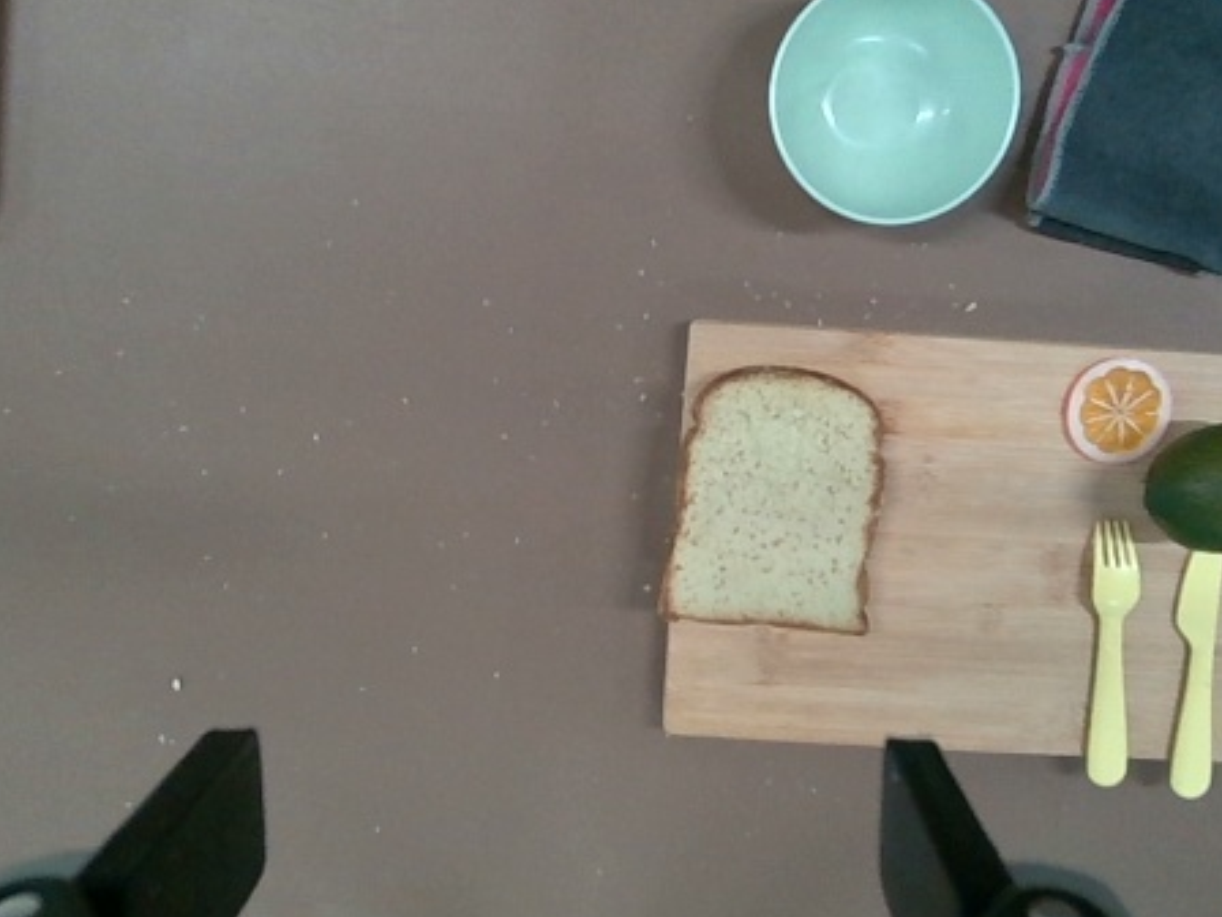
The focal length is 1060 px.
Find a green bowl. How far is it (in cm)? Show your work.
Location: (896, 75)
Edge pixels: (770, 96), (1018, 96)
Size in pixels = 1018 − 770 = 248 px
Physical size ≈ 11.7 cm
Distance from the camera = focal length × physical size / size in pixels = 1060 × 11.7 / 248 = 50.0 cm
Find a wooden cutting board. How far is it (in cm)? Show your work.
Location: (975, 653)
Edge pixels: (966, 749), (991, 343)
Size in pixels = √((991 − 966)² + (749 − 343)²) = 407 px
Physical size ≈ 23.5 cm
Distance from the camera = focal length × physical size / size in pixels = 1060 × 23.5 / 407 = 61.2 cm
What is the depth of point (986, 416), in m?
0.567
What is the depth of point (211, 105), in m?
0.555
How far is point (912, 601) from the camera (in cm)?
58.8
